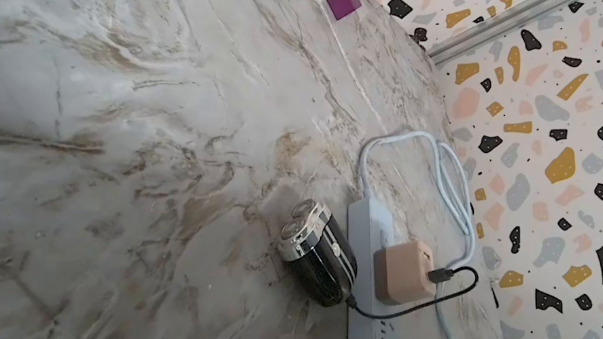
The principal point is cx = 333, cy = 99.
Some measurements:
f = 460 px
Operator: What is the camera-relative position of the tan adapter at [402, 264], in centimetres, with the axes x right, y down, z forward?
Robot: (6.1, 11.2, 38.0)
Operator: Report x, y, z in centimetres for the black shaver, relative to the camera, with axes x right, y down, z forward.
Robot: (-0.9, 8.7, 32.9)
